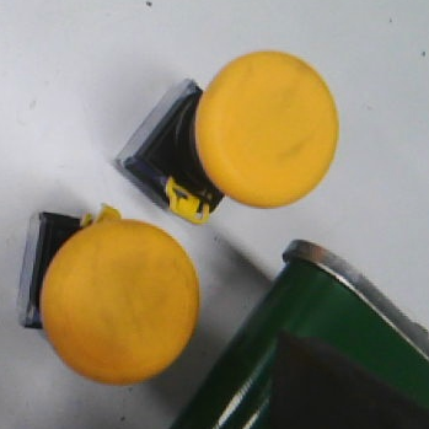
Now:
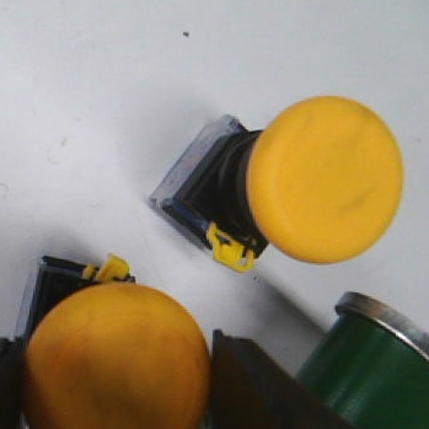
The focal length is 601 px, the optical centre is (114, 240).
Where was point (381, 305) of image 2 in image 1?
[322, 249]
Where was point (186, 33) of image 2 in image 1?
[148, 3]
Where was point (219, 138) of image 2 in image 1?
[177, 99]
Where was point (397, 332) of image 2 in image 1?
[337, 275]
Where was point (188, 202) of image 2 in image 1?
[147, 158]
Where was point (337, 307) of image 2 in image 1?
[284, 256]
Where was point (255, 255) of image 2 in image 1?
[210, 209]
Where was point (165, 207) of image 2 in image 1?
[128, 166]
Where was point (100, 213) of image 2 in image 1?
[67, 173]
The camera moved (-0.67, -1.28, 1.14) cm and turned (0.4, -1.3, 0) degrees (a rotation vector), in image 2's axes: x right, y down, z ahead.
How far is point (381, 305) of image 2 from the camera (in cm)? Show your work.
Match in image 1: (322, 249)
Lens distortion: small
Corrected for the turn = (322, 249) rotated by (-0.4, 1.3, 0) degrees = (337, 253)
Shift in y = 253 - 305 = -52 px
Pixels from centre = 253 - 240 = 13 px
Depth = (focal length * move down - pixels from centre * move ahead) / shift = (601 * (-1.28) - 13 * 1.14) / (-52) = (-769.28 - 14.82) / (-52) = -784.1 / (-52) = 15.1 cm
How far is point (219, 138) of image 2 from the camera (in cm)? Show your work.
Match in image 1: (177, 99)
Lens distortion: small
Corrected for the turn = (177, 99) rotated by (-0.4, 1.3, 0) degrees = (191, 103)
Shift in y = 103 - 138 = -35 px
Pixels from centre = 103 - 240 = -137 px
Depth = (focal length * move down - pixels from centre * move ahead) / shift = (601 * (-1.28) - (-137) * 1.14) / (-35) = (-769.28 - (-156.18)) / (-35) = -613.1 / (-35) = 17.5 cm
